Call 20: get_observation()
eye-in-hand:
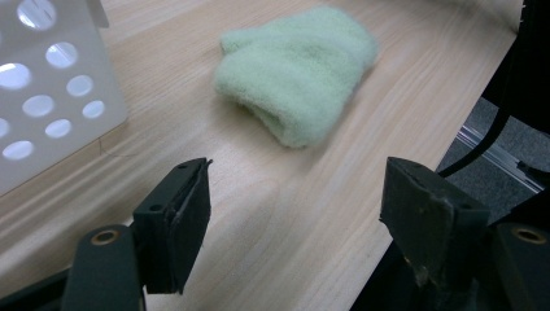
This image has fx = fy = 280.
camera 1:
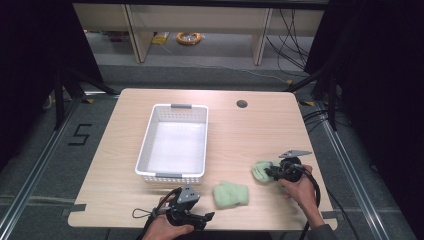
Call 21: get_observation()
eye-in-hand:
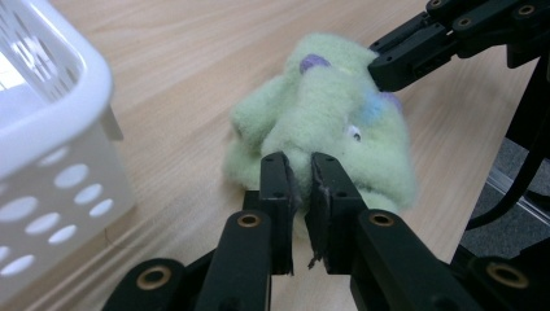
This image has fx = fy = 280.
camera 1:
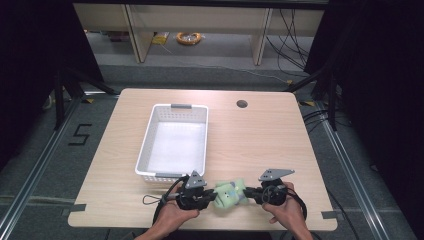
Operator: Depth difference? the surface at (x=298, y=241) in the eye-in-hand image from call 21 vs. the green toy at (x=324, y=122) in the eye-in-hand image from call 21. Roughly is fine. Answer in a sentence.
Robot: With the green toy at (x=324, y=122) in the eye-in-hand image from call 21 set to zero depth, the surface at (x=298, y=241) in the eye-in-hand image from call 21 sits at 4 centimeters.
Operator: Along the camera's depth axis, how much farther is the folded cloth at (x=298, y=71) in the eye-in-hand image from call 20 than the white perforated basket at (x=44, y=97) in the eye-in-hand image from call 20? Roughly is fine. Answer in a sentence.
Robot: The extra depth of the folded cloth at (x=298, y=71) in the eye-in-hand image from call 20 over the white perforated basket at (x=44, y=97) in the eye-in-hand image from call 20 is 5 centimeters.
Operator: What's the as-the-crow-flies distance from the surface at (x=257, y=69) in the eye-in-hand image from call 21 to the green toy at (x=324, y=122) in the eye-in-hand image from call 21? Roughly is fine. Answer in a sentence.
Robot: Measured in 3D, the distance from the surface at (x=257, y=69) in the eye-in-hand image from call 21 to the green toy at (x=324, y=122) in the eye-in-hand image from call 21 is 12 centimeters.
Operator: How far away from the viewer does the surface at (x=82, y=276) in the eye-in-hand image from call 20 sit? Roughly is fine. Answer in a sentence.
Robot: The distance between the lens and the surface at (x=82, y=276) in the eye-in-hand image from call 20 is 5 centimeters.
